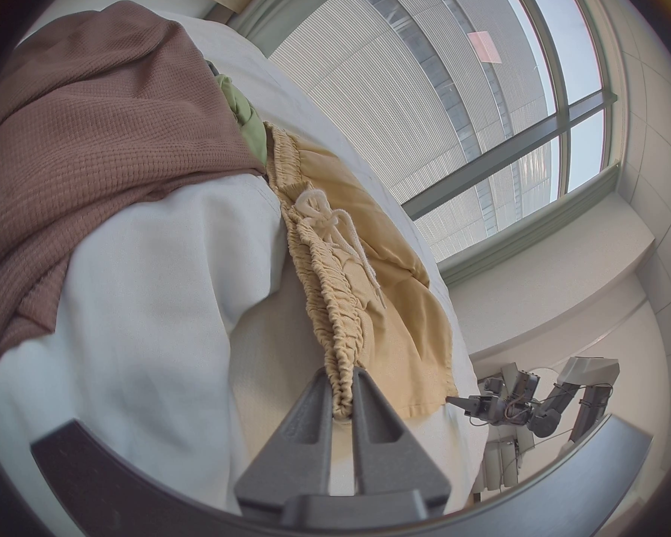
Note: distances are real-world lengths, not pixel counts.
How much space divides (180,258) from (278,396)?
0.315 ft

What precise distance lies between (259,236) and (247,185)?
4.3 cm

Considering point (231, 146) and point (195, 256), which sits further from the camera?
point (231, 146)

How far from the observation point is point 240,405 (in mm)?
86

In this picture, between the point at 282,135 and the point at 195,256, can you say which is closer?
the point at 195,256

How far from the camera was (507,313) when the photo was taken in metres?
1.474

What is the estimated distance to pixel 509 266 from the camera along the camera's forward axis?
61.90 inches

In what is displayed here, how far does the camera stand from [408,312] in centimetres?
28.4

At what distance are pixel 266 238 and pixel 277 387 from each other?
93mm

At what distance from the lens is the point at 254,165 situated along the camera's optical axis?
131mm

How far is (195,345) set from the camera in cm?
6.3

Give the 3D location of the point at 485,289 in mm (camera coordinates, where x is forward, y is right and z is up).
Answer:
(1672, 1531, -218)

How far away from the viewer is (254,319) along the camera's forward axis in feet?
0.379

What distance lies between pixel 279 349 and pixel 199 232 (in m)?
0.084

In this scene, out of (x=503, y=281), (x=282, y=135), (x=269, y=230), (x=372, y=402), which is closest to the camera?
(x=372, y=402)

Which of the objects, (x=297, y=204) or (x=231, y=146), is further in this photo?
(x=297, y=204)

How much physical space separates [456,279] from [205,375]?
2.177 m

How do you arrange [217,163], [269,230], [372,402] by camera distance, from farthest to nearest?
[269,230]
[217,163]
[372,402]

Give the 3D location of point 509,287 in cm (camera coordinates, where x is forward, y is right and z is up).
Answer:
(152.5, 173.8, -18.7)

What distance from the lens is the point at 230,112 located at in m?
0.116

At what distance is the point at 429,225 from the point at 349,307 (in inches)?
71.12

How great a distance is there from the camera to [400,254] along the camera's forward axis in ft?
0.832

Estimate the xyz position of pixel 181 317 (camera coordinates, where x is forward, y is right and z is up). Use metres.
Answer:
(0.062, -0.059, -0.019)
